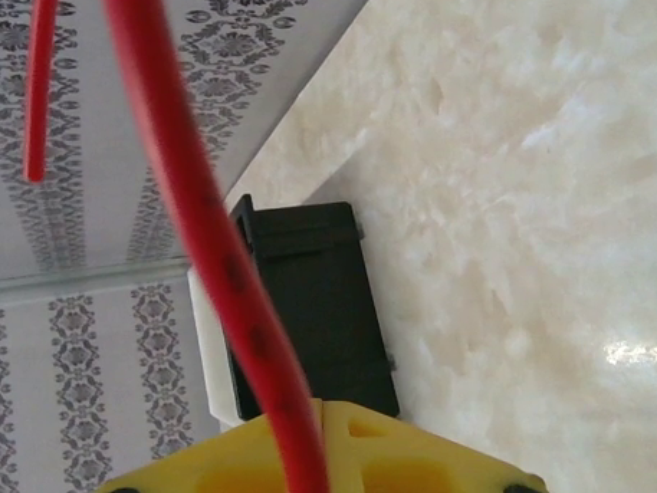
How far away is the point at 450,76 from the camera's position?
27.8 centimetres

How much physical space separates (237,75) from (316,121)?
69mm

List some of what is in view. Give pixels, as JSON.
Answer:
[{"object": "wire", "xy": [168, 137]}]

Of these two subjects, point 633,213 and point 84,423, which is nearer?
point 633,213

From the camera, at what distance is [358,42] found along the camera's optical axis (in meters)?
0.356

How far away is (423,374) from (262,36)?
0.239 meters

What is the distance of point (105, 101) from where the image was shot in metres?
0.416

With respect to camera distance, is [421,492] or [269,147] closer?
[421,492]

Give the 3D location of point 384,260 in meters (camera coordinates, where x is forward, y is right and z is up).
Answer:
(0.363, 0.036, -0.009)

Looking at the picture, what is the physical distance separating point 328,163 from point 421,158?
12.2 cm

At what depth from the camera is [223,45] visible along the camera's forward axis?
1.217 ft

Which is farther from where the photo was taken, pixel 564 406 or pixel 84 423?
pixel 84 423

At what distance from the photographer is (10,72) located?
0.354 metres

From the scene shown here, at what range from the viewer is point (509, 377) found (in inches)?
10.64

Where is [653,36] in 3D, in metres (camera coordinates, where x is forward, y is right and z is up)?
(0.181, 0.106, 0.069)

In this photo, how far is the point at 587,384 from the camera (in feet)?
0.749

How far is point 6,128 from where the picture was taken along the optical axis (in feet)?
1.398

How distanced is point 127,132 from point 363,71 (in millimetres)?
230
